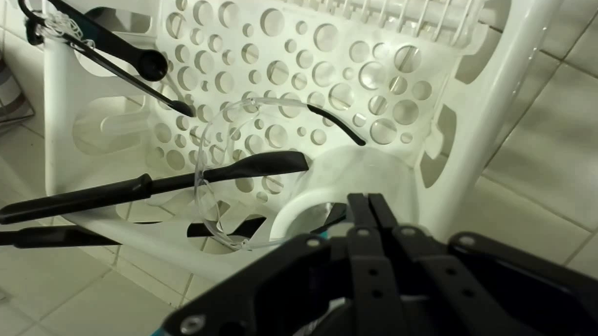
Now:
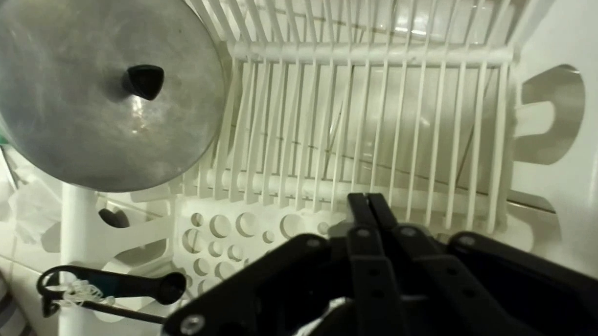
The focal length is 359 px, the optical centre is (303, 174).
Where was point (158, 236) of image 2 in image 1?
[143, 11]
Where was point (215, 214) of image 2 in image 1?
[199, 0]
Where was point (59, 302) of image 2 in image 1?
[42, 32]
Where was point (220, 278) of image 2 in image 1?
[200, 67]
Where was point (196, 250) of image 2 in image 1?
[178, 36]
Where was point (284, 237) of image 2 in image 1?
[263, 32]
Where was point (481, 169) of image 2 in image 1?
out of view
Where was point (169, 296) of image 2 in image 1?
[150, 74]
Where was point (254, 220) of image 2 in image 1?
[237, 12]
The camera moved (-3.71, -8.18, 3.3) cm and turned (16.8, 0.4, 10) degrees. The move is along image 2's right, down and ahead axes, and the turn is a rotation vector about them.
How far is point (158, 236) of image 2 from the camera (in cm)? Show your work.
In image 1: (143, 11)
Lens distortion: small
Without the rotation = (143, 11) rotated by (-16.8, -0.4, -10) degrees = (136, 153)
Parallax in y = 153 - 236 = -83 px
Pixels from centre = 153 - 174 = -21 px
Depth = (focal length × move down - pixels from centre × move ahead) / parallax = (359 × (-8.18) - (-21) × 3.3) / (-83) = (-2936.62 - (-69.3)) / (-83) = -2867.32 / (-83) = 34.5 cm
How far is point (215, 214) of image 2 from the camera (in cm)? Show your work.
In image 1: (199, 0)
Lens distortion: small
Without the rotation = (199, 0) rotated by (-16.8, -0.4, -10) degrees = (187, 135)
Parallax in y = 135 - 214 = -79 px
Pixels from centre = 135 - 174 = -39 px
Depth = (focal length × move down - pixels from centre × move ahead) / parallax = (359 × (-8.18) - (-39) × 3.3) / (-79) = (-2936.62 - (-128.7)) / (-79) = -2807.92 / (-79) = 35.5 cm
